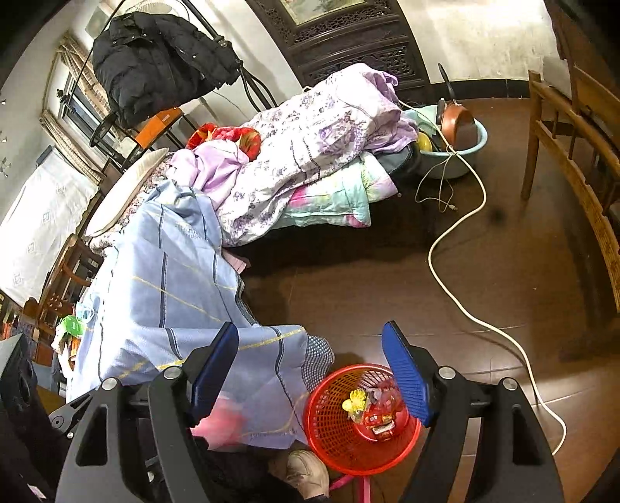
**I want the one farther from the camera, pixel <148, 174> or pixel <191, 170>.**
Pixel <148, 174>

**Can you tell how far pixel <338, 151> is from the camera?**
Approximately 43.8 centimeters

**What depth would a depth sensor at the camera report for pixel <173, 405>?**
Approximately 5.4 centimeters

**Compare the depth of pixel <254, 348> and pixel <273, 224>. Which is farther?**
Pixel <273, 224>

